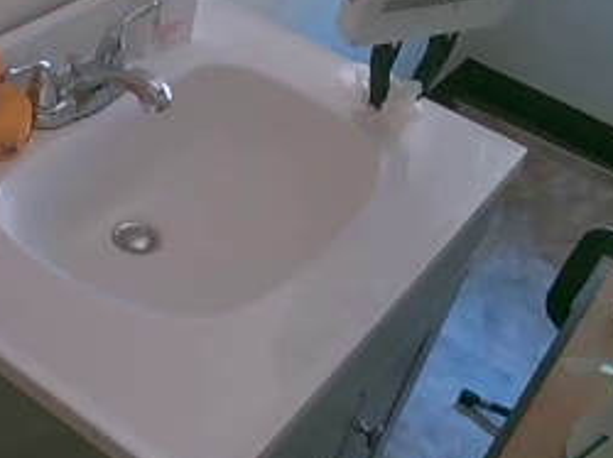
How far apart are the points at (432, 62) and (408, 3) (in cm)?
10.8
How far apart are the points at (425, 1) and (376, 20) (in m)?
0.058
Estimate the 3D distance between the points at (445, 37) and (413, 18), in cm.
6.9
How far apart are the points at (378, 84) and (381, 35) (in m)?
0.075
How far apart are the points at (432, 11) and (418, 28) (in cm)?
2.2
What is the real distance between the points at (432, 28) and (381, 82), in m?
0.077
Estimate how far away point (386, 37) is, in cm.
98.3
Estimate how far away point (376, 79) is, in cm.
104.2
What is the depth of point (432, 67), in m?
1.055
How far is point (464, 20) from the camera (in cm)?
101.2
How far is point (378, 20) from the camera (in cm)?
96.2
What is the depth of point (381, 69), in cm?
102.5
